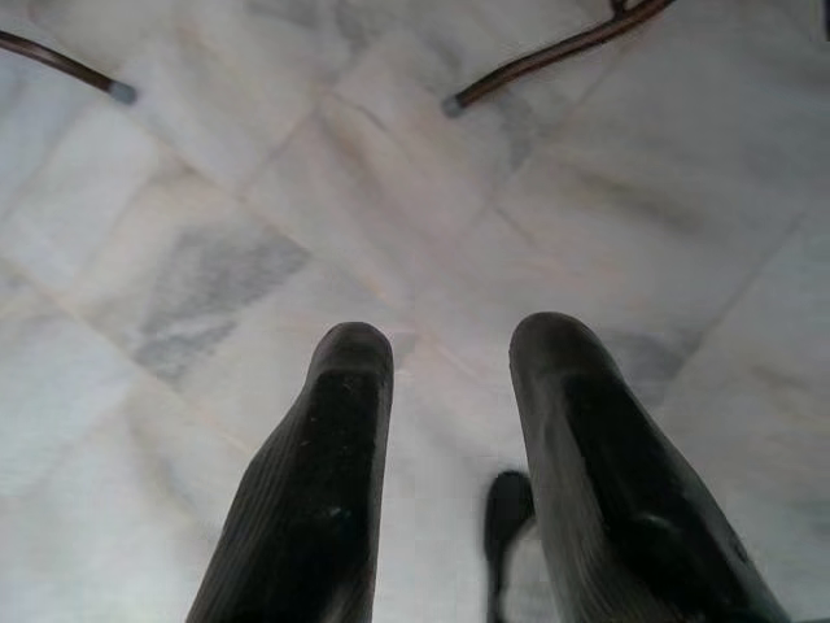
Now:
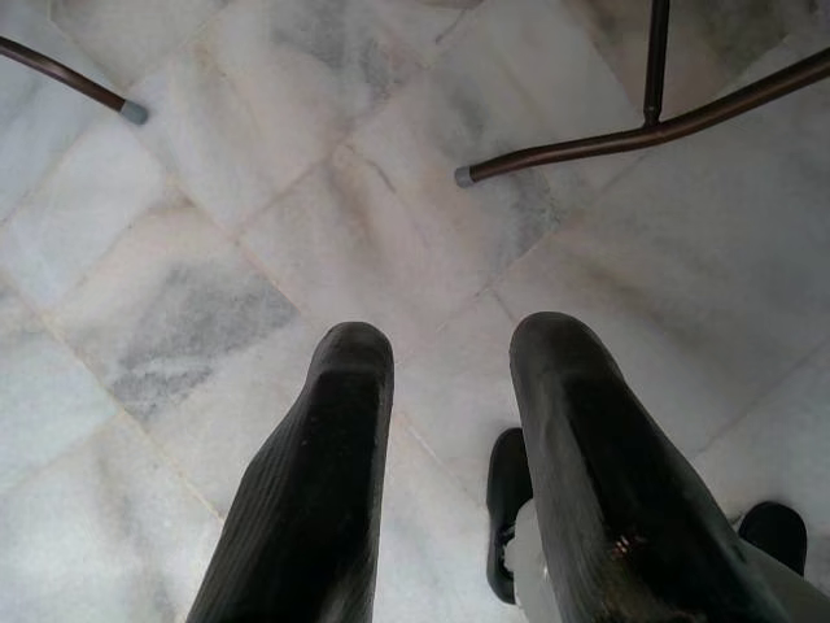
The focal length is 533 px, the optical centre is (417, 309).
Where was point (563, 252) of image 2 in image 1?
[554, 163]
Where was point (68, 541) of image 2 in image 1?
[112, 513]
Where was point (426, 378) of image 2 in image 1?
[444, 297]
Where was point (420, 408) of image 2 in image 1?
[443, 326]
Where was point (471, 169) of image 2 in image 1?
[456, 97]
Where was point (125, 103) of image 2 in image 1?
[112, 83]
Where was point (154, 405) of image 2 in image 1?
[182, 365]
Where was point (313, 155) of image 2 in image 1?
[303, 109]
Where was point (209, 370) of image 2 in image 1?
[232, 323]
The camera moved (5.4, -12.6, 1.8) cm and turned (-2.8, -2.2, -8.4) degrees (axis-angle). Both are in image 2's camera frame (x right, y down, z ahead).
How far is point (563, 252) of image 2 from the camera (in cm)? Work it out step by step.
Match in image 1: (554, 163)
Lens distortion: small
Without the rotation = (554, 163) rotated by (2.8, 2.2, 8.4) degrees = (600, 157)
Shift in y = 157 - 252 = -95 px
Pixels from centre = 157 - 309 = -152 px
Depth = (focal length · move down - pixels from centre · move ahead) / shift = (533 · (-12.6) - (-152) · 1.8) / (-95) = (-6715.8 - (-273.6)) / (-95) = -6442.2 / (-95) = 67.8 cm
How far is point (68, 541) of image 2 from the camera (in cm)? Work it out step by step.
Match in image 1: (112, 513)
Lens distortion: small
Without the rotation = (112, 513) rotated by (2.8, 2.2, 8.4) degrees = (119, 437)
Shift in y = 437 - 541 = -104 px
Pixels from centre = 437 - 309 = 128 px
Depth = (focal length · move down - pixels from centre · move ahead) / shift = (533 · (-12.6) - 128 · 1.8) / (-104) = (-6715.8 - 230.4) / (-104) = -6946.2 / (-104) = 66.8 cm
